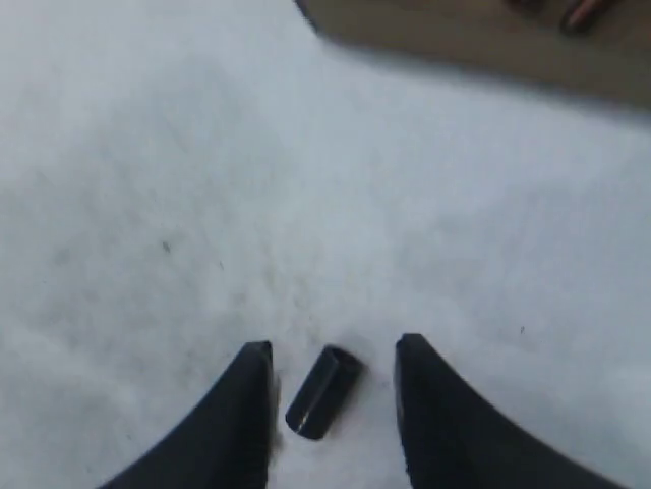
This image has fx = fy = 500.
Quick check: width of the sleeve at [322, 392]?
It's about 1.9 centimeters across.
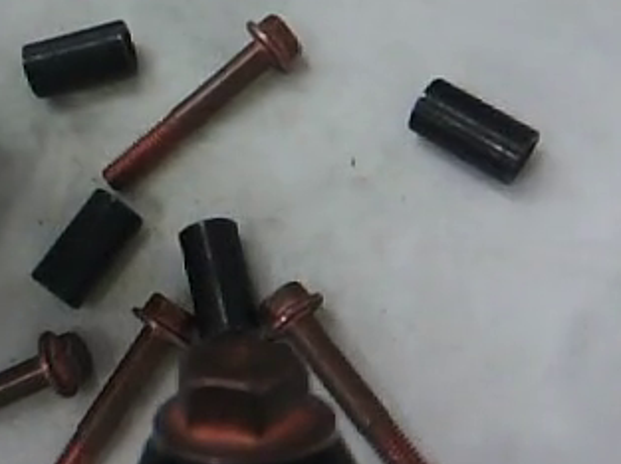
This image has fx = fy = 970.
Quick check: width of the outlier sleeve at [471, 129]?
It's about 1.8 centimeters across.
